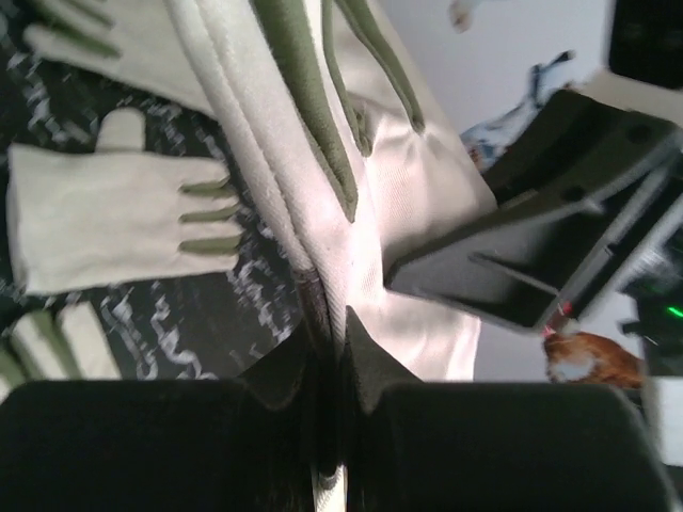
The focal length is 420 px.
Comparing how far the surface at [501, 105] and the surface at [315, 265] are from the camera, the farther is the surface at [501, 105].
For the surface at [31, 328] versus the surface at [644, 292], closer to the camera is the surface at [644, 292].
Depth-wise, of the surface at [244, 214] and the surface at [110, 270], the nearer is the surface at [110, 270].
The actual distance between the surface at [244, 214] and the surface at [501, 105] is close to 41.5cm.
